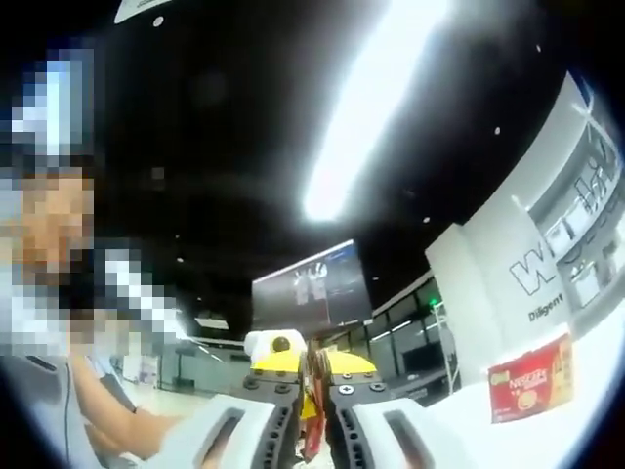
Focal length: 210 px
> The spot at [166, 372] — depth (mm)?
3801 mm
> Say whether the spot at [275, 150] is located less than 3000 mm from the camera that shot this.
Yes
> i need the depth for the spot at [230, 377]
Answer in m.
4.263 m
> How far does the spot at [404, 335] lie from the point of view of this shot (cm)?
370.6 cm
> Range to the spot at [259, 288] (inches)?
39.8 in
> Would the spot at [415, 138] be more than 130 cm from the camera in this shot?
Yes
